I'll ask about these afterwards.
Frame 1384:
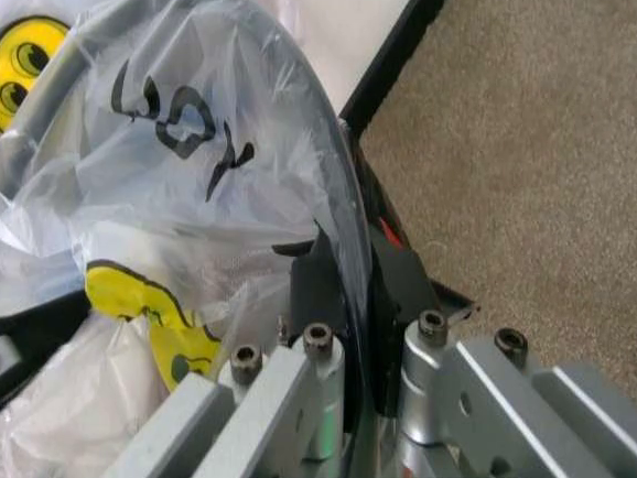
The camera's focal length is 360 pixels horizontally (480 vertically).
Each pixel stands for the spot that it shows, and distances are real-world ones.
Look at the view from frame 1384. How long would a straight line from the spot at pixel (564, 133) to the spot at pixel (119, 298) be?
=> 41.8 cm
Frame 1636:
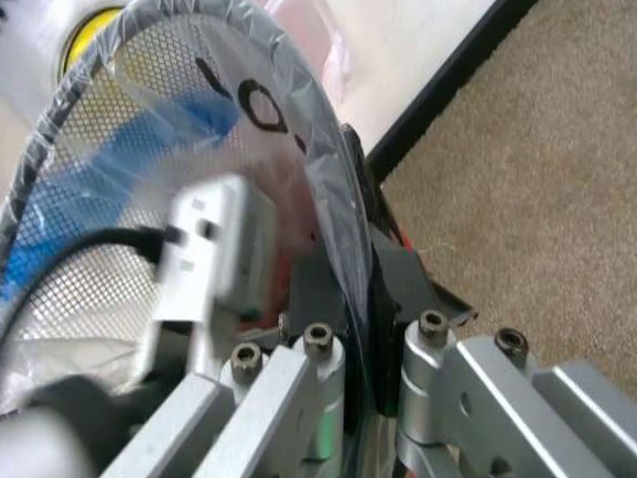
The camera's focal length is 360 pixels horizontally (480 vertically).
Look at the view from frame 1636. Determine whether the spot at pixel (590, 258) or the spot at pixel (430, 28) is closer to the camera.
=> The spot at pixel (590, 258)
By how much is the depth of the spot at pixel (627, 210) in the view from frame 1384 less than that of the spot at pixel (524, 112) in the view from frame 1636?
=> 13.1 cm
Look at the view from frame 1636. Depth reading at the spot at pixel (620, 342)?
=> 34.3 cm
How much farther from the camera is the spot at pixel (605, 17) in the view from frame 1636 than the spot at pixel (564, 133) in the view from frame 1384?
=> 7.1 cm
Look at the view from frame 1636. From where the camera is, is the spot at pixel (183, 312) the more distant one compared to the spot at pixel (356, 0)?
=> No
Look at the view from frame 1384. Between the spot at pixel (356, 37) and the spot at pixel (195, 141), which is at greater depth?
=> The spot at pixel (356, 37)
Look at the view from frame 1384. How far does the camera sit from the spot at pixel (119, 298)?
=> 13.3 cm
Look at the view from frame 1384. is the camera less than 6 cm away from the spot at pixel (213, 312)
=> No
